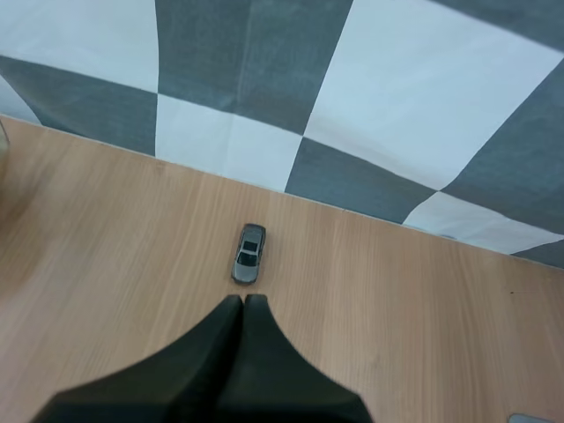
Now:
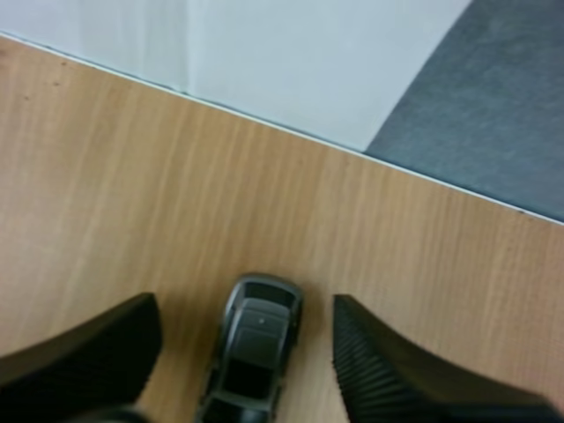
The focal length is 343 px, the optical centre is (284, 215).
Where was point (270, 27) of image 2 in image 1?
[249, 155]
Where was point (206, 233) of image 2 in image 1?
[230, 219]
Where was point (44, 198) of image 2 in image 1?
[177, 208]
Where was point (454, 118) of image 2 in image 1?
[306, 177]
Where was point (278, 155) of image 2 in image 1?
[253, 195]
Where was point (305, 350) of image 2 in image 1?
[267, 255]
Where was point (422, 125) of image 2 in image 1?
[299, 181]
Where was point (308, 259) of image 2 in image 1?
[266, 227]
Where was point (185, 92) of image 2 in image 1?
[221, 174]
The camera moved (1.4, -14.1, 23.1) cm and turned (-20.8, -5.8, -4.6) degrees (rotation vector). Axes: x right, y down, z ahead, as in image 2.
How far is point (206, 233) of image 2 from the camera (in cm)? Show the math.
Match in image 1: (230, 219)
Lens distortion: small
Corrected for the turn = (230, 219) rotated by (20.8, 5.8, 4.6) degrees = (268, 87)
Disparity in y = 87 - 233 = -146 px
Pixels from centre = 87 - 215 = -128 px
Depth = (focal length * move down - pixels from centre * move ahead) / disparity = (343 * (-14.1) - (-128) * 23.1) / (-146) = (-4836.3 - (-2956.8)) / (-146) = -1879.5 / (-146) = 12.9 cm
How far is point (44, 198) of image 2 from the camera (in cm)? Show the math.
Match in image 1: (177, 208)
Lens distortion: small
Corrected for the turn = (177, 208) rotated by (20.8, 5.8, 4.6) degrees = (214, 71)
Disparity in x = 214 - 44 = 170 px
Pixels from centre = 214 - 284 = -70 px
Depth = (focal length * move right - pixels from centre * move ahead) / disparity = (343 * 1.4 - (-70) * 23.1) / 170 = (480.2 - (-1617)) / 170 = 2097.2 / 170 = 12.3 cm
